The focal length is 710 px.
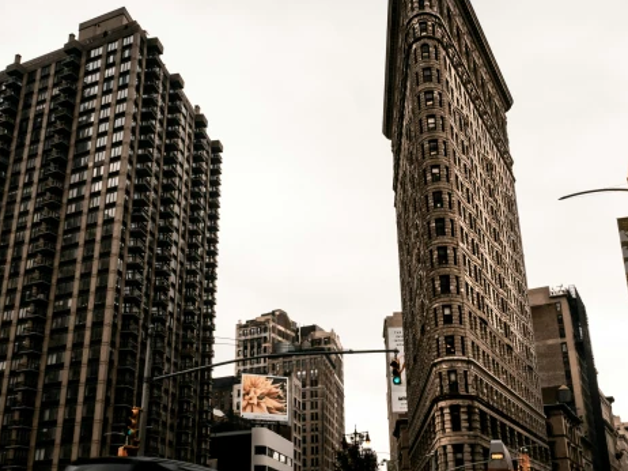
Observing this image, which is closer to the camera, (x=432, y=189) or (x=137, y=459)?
(x=137, y=459)

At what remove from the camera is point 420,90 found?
78379 millimetres

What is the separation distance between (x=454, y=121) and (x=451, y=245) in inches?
670

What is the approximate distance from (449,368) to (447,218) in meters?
15.2

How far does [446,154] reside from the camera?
243 feet

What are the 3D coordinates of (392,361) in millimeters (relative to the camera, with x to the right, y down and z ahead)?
(2468, 3954, 22078)

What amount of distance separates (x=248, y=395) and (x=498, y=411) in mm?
24860

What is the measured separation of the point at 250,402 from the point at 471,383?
69.0 feet

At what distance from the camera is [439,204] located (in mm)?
71145

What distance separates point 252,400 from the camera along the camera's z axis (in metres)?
68.1

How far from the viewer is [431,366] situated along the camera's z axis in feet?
223

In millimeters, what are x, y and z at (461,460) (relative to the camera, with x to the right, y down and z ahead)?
(12688, 19310, 59977)

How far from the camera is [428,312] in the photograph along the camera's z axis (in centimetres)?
7081

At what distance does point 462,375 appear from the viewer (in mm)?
63789

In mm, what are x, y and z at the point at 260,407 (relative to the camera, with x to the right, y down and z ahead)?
(-5152, 16621, 68034)

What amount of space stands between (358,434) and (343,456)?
8.79 feet

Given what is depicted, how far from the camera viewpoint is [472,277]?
7161 cm

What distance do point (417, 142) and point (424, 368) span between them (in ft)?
81.2

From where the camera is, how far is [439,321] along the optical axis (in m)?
66.4
